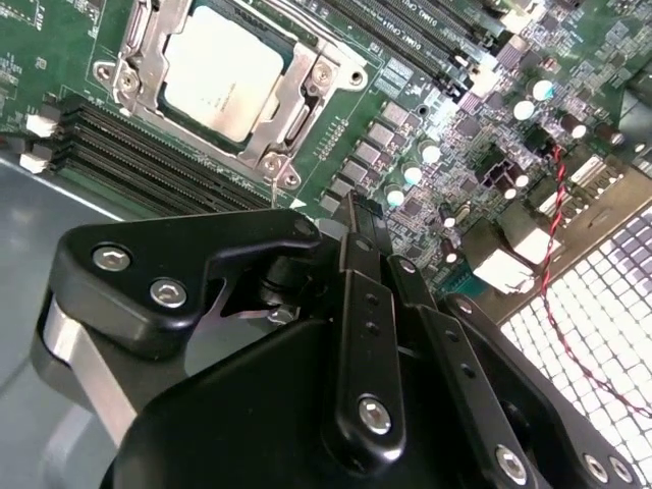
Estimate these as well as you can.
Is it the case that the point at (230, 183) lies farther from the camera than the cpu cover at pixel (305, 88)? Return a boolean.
true

